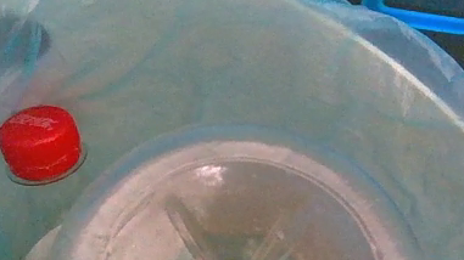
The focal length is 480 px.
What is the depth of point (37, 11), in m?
0.15
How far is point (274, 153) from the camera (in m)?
0.07
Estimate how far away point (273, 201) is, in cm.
7.4
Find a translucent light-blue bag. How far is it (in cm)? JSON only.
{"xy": [322, 68], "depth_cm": 15.3}
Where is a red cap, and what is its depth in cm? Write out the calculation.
Position in the image: (39, 141)
Opposite edges: (3, 159), (78, 131)
Apparent size = √((78 − 3)² + (159 − 131)²) = 80 px
Actual size ≈ 2.8 cm
Distance = focal length × actual size / apparent size = 480 × 2.8 / 80 = 16.8 cm
